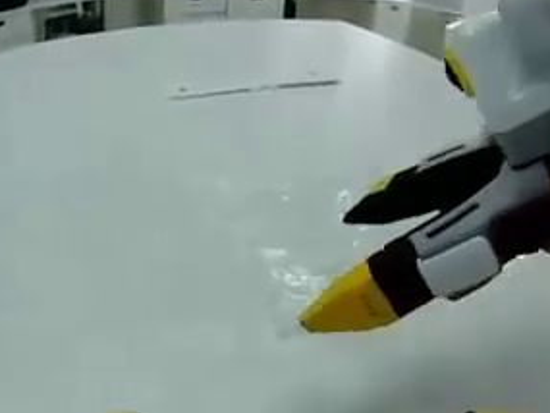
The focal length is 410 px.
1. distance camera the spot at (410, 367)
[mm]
229 millimetres
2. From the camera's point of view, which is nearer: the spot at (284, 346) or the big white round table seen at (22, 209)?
the spot at (284, 346)
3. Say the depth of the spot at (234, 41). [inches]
35.0 inches
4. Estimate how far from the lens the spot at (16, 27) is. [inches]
65.8 inches
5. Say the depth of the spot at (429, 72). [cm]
85.4 centimetres
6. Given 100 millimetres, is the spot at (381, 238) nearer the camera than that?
no
